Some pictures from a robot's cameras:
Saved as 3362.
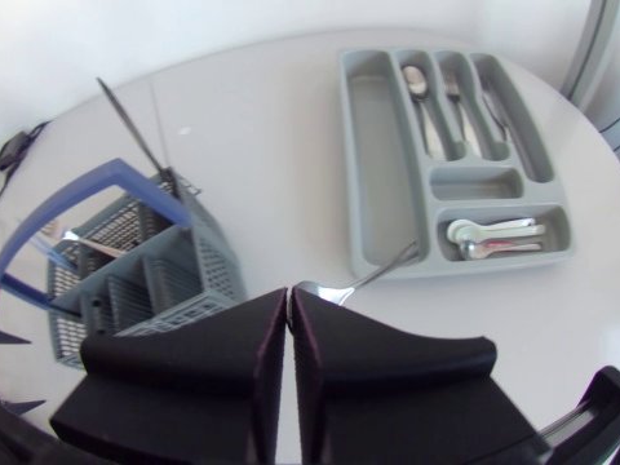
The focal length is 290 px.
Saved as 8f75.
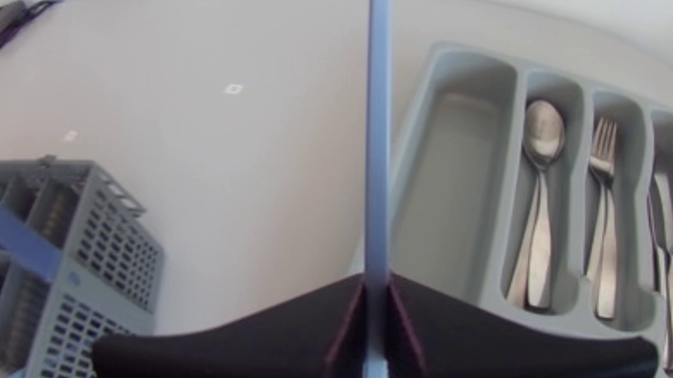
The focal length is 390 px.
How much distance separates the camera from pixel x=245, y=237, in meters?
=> approx. 0.316 m
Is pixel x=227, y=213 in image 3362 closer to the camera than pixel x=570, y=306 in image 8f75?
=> no
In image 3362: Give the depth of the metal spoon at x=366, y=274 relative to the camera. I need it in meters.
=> approx. 0.284 m
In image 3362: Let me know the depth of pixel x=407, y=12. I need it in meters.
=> approx. 0.484 m
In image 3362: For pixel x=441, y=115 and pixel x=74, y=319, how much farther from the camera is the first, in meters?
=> approx. 0.107 m
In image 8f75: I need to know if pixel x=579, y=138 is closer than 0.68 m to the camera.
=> yes
